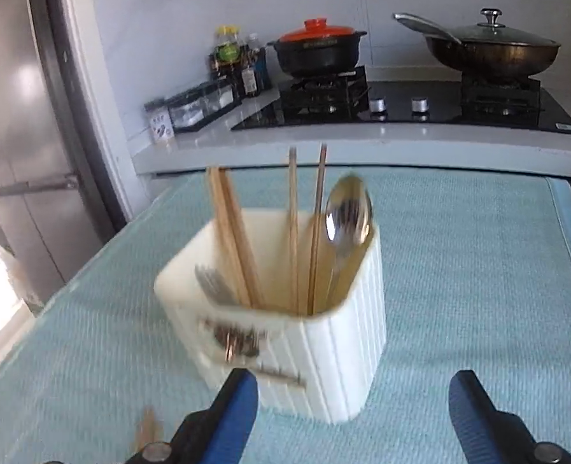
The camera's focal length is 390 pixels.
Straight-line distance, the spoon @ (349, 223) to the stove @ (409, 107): 0.578 metres.
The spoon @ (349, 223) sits 0.306 metres from the camera.
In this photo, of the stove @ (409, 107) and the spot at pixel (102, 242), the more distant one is the spot at pixel (102, 242).
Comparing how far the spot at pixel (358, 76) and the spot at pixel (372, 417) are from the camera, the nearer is the spot at pixel (372, 417).
